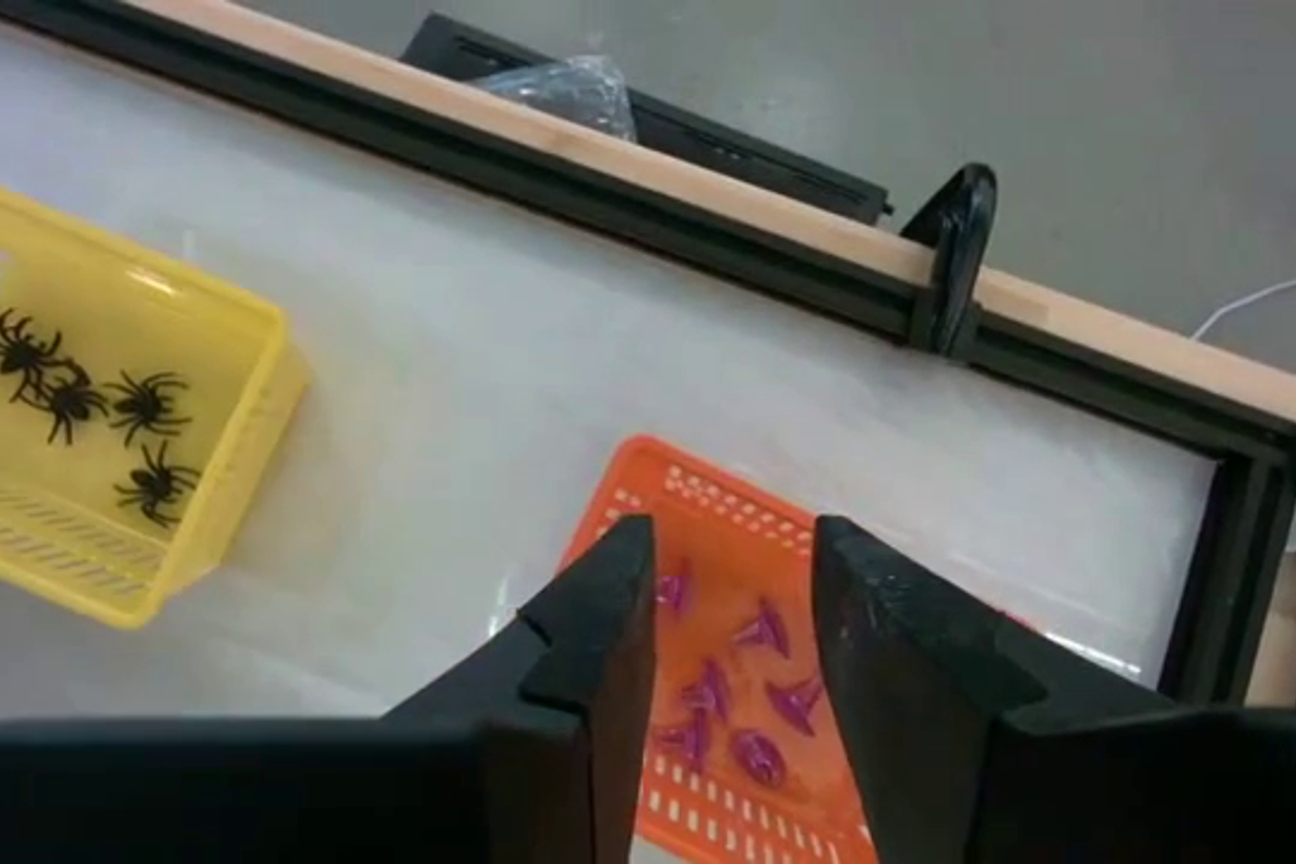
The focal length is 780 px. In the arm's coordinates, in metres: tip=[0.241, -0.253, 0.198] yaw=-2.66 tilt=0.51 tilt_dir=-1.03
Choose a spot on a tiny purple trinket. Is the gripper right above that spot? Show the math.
Tiny purple trinket: at (764, 632)
Spot straight below the gripper: (721, 554)
Offset right in the image ≈ 0.016 m
Offset up in the image ≈ -0.030 m
Image right, in the arm's axes = (cos(yaw), sin(yaw)) = (cos(-2.66), sin(-2.66)) = (-0.886, -0.463)
Image up, in the arm's axes = (-sin(yaw), cos(yaw)) = (0.463, -0.886)
Move = offset right × image right + offset up × image up = 0.016 × (-0.886, -0.463) + (-0.030) × (0.463, -0.886) = (-0.028, 0.019) m
Target = tip + move = (0.241, -0.253) + (-0.028, 0.019) = (0.213, -0.234) m
Length of the move = √((-0.028)² + 0.019²) = 0.034 m
Lined up (within 0.02 m)? 0.034 ≥ 0.02, so no
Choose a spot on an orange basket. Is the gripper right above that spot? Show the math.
Orange basket: at (774, 814)
Spot straight below the gripper: (721, 554)
Offset right in the image ≈ 0.018 m
Offset up in the image ≈ -0.096 m
Image right, in the arm's axes = (cos(yaw), sin(yaw)) = (cos(-2.66), sin(-2.66)) = (-0.886, -0.463)
Image up, in the arm's axes = (-sin(yaw), cos(yaw)) = (0.463, -0.886)
Move = offset right × image right + offset up × image up = 0.018 × (-0.886, -0.463) + (-0.096) × (0.463, -0.886) = (-0.060, 0.077) m
Target = tip + move = (0.241, -0.253) + (-0.060, 0.077) = (0.181, -0.176) m
Length of the move = √((-0.060)² + 0.077²) = 0.098 m
Lined up (within 0.02 m)? 0.098 ≥ 0.02, so no
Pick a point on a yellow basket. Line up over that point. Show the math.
Yellow basket: at (22, 507)
Spot straight below the gripper: (721, 554)
Offset right in the image ≈ -0.258 m
Offset up in the image ≈ 0.015 m
Image right, in the arm's axes = (cos(yaw), sin(yaw)) = (cos(-2.66), sin(-2.66)) = (-0.886, -0.463)
Image up, in the arm's axes = (-sin(yaw), cos(yaw)) = (0.463, -0.886)
Move = offset right × image right + offset up × image up = -0.258 × (-0.886, -0.463) + 0.015 × (0.463, -0.886) = (0.236, 0.106) m
Target = tip + move = (0.241, -0.253) + (0.236, 0.106) = (0.477, -0.147) m
Length of the move = √(0.236² + 0.106²) = 0.259 m
Already lined up (within 0.02 m)? 0.259 ≥ 0.02, so no
